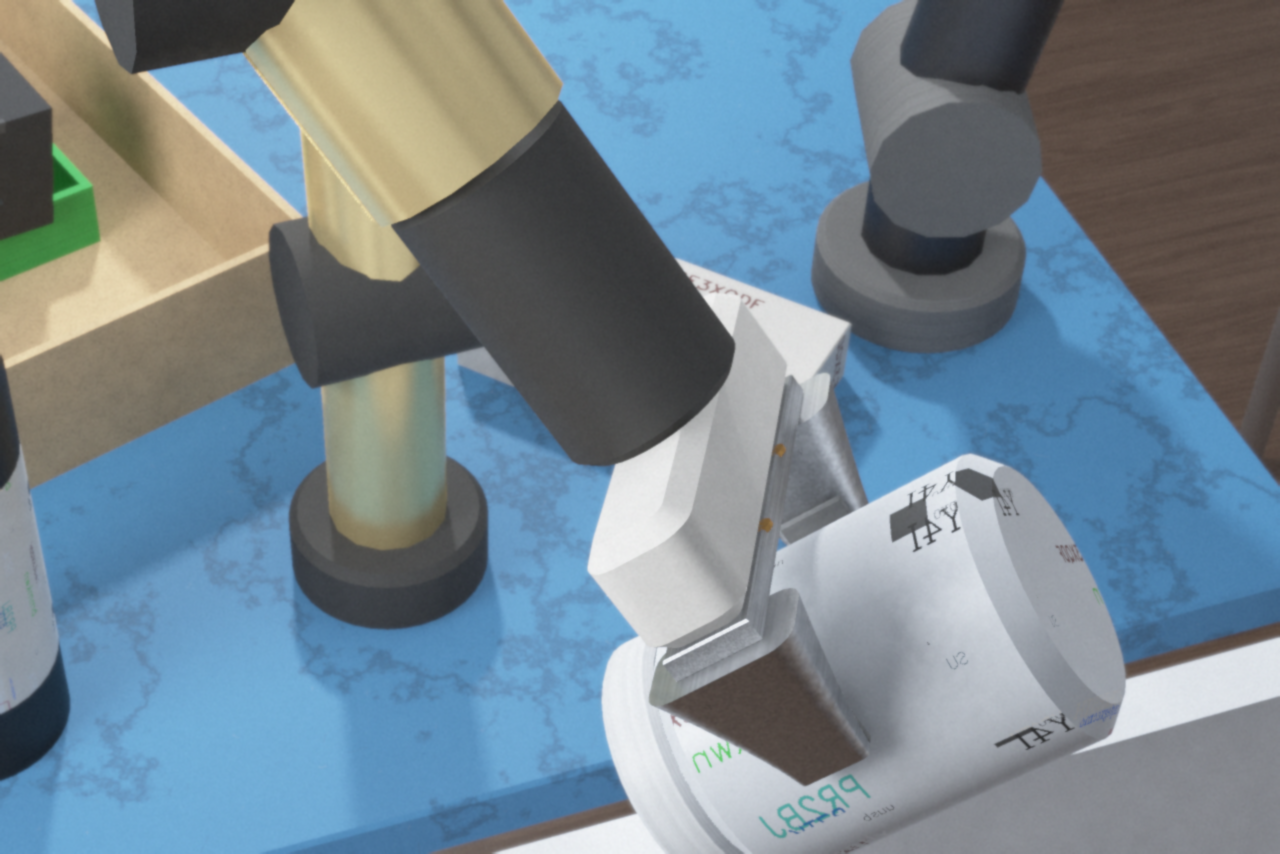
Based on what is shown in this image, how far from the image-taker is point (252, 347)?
42.67 inches

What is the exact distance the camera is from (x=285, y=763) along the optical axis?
37.05 inches

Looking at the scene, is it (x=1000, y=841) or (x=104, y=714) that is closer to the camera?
(x=1000, y=841)

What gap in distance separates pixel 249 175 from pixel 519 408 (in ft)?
0.552

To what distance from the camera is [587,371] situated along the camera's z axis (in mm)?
491

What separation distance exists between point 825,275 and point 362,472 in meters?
0.294

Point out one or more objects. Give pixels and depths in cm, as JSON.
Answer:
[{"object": "jar", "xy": [916, 657], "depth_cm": 50.4}]

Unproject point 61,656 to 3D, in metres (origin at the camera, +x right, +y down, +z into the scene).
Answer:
(-0.235, 0.093, 0.937)

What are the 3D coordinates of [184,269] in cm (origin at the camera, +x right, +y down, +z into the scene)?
(-22.7, -7.8, 115.0)

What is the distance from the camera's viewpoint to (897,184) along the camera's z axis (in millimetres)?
1068

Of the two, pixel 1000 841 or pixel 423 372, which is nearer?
pixel 1000 841

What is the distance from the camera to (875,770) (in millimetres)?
515

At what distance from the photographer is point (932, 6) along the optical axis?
103.9 cm

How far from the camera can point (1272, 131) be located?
2.629m

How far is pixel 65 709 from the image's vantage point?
946mm

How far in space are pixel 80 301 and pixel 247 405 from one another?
0.362ft

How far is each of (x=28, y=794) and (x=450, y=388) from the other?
28.8 cm

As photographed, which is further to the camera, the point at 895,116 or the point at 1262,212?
the point at 1262,212
